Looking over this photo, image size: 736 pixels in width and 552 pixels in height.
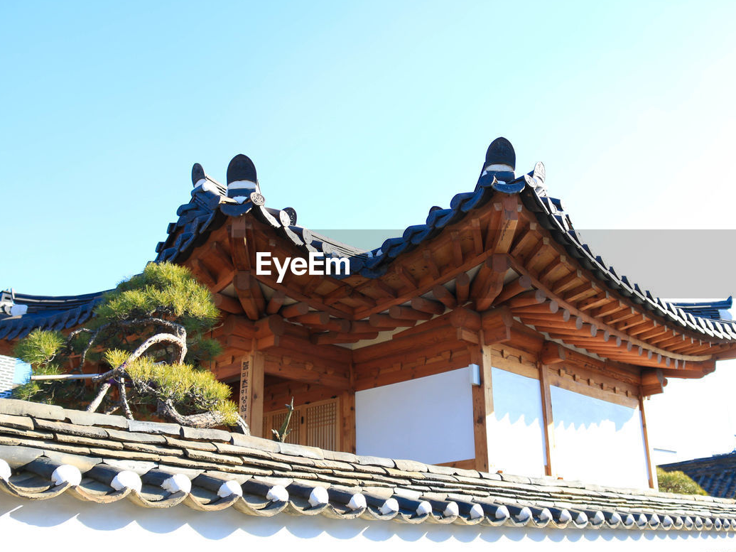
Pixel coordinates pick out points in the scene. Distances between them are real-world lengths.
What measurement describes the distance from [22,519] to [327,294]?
224 inches

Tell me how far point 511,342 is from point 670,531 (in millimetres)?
2735

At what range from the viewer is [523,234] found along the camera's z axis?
742 centimetres

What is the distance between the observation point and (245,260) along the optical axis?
7557mm

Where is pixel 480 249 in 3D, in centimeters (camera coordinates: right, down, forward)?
(121, -29, 759)

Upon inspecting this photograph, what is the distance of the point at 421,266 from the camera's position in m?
8.01

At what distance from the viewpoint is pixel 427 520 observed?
455 cm

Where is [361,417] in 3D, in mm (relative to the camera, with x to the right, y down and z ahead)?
(-79, 1866, 9339)

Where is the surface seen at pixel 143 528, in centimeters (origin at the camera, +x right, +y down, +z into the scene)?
(-103, 116, 326)

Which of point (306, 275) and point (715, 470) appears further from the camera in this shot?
point (715, 470)

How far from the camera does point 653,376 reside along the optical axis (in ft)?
38.3

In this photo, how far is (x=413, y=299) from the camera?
8.28 metres

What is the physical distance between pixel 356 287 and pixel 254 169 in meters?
1.92

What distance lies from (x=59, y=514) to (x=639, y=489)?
28.2 ft

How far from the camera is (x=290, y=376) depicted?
8.89m

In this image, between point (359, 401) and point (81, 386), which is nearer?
point (81, 386)

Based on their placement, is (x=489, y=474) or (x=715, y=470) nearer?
(x=489, y=474)

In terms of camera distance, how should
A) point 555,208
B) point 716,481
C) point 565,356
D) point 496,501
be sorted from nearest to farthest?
point 496,501, point 555,208, point 565,356, point 716,481

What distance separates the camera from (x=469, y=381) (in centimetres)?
832

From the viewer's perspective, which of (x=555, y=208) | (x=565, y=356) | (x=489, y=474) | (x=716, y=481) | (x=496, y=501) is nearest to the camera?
(x=496, y=501)

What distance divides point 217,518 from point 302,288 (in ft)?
15.6

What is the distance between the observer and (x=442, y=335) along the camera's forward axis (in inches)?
342

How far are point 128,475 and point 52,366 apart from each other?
2.92 meters
